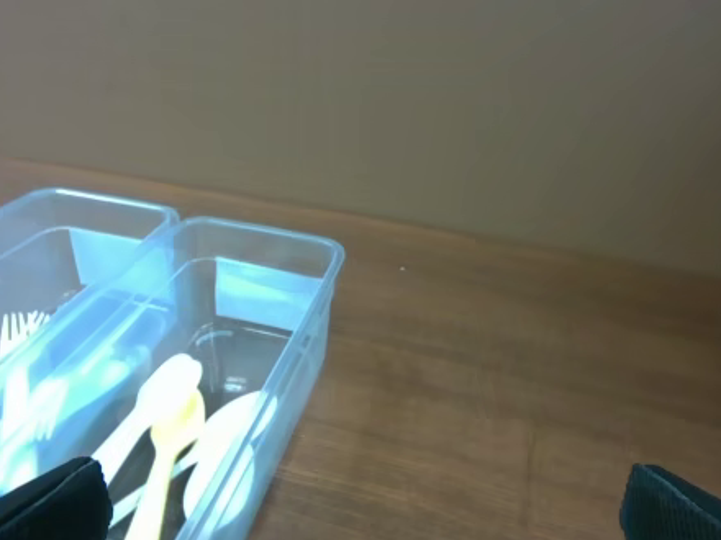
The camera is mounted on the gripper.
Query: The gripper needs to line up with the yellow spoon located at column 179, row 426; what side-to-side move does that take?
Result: Left: 12.3cm.
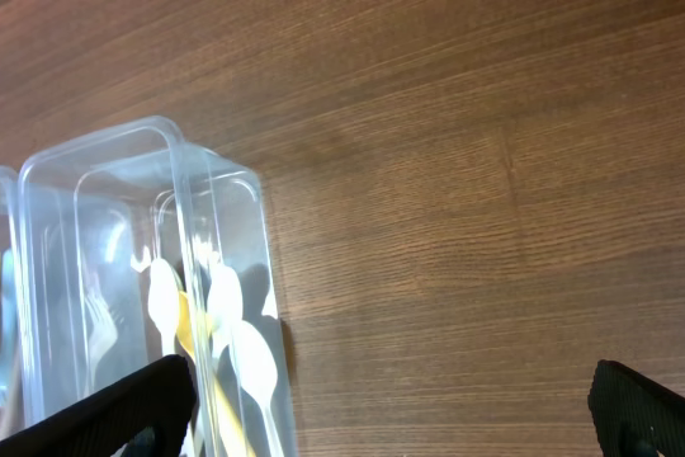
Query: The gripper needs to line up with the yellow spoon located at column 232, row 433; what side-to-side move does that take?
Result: Left: 12.3cm.
